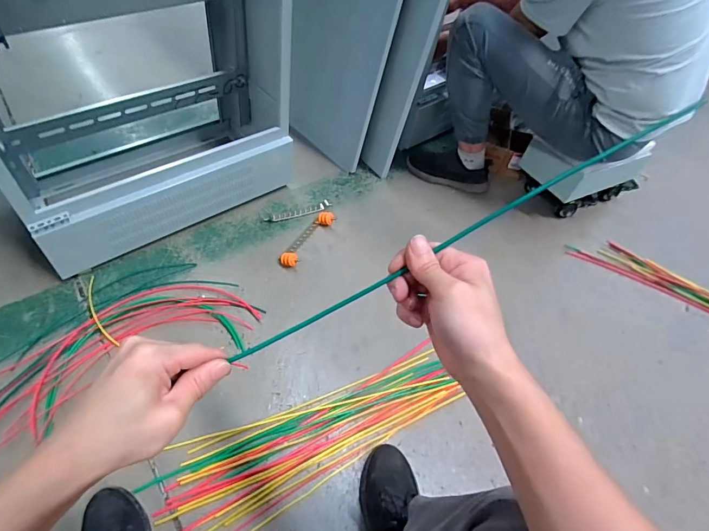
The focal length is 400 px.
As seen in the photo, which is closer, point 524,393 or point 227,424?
point 524,393

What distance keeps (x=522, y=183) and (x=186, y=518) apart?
1.306 metres

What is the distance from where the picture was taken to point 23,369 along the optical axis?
2.589 ft

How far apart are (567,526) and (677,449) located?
2.911 feet

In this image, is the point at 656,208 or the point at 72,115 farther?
the point at 656,208

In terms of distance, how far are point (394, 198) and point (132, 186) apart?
30.73 inches

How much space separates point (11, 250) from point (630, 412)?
187.5cm

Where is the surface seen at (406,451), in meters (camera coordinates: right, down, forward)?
(0.102, 0.381, 0.837)

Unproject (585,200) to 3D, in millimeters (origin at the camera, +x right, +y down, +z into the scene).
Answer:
(696, -198, 1309)

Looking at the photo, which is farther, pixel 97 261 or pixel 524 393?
pixel 97 261

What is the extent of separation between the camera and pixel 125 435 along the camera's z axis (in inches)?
9.40

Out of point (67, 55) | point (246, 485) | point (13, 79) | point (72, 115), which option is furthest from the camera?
point (67, 55)

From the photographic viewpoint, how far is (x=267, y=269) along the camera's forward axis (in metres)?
1.057

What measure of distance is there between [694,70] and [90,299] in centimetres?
146.9

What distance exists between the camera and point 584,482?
10.99 inches

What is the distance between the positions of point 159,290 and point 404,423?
662mm

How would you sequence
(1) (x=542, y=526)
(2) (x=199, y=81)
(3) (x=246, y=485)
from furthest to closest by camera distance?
1. (2) (x=199, y=81)
2. (3) (x=246, y=485)
3. (1) (x=542, y=526)

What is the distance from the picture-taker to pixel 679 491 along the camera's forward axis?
0.868 metres

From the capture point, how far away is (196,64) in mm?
1941

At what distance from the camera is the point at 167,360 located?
269 mm

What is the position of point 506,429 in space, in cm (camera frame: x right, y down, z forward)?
(10.7, 11.8, 30.2)

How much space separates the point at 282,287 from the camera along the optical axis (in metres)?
1.038

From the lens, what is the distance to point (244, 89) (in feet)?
3.811
